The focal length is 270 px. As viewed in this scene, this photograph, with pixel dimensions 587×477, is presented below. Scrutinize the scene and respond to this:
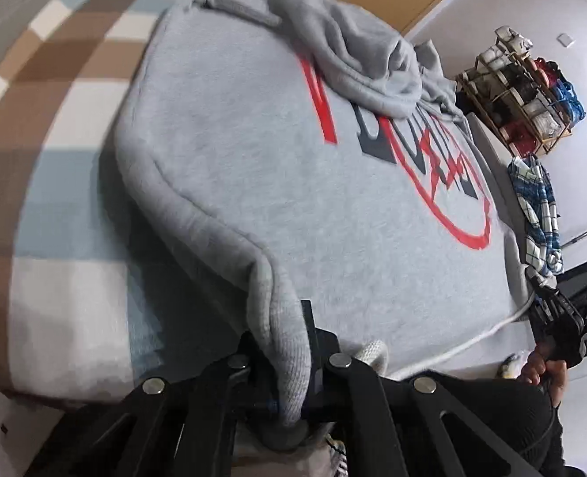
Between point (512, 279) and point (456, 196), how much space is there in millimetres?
191

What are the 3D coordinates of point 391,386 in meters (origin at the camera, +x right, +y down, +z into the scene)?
(0.032, 0.047, 0.074)

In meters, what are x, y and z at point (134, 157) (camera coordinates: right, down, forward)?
(-0.078, -0.041, 0.114)

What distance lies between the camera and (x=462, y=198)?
0.33 m

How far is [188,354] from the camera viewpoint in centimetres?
11.3

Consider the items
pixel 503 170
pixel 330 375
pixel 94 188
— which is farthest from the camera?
pixel 503 170

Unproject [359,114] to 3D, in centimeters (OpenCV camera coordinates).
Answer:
(7.1, -13.2, 26.5)

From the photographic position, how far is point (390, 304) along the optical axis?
184 mm

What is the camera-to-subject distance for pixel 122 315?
0.10m

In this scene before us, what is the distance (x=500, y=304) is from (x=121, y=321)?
0.42 meters

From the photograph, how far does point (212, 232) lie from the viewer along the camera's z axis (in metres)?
0.10

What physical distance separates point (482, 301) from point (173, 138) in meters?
0.35

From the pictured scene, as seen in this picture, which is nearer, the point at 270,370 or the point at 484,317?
the point at 270,370

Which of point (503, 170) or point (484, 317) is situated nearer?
point (484, 317)

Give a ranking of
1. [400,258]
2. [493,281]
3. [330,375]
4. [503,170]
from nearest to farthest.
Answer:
[330,375] < [400,258] < [493,281] < [503,170]

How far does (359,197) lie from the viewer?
20.9 centimetres

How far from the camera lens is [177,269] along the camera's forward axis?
126 millimetres

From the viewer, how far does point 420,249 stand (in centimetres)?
22.8

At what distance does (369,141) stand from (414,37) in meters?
2.31

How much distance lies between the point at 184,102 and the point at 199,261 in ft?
0.39

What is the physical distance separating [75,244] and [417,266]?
0.796 ft

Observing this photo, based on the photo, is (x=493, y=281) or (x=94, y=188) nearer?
(x=94, y=188)

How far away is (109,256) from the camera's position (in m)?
0.11
